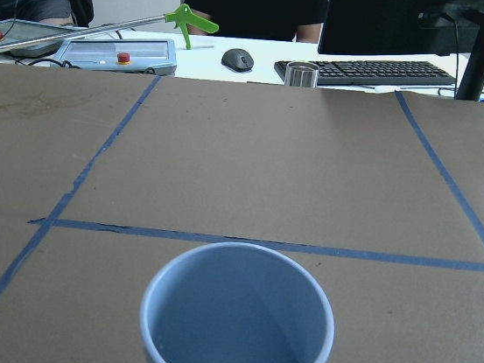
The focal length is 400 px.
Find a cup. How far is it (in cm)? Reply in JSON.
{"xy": [237, 322], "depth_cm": 21.7}
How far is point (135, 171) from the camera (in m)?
0.442
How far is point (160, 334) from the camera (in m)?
0.188
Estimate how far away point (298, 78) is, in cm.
70.1
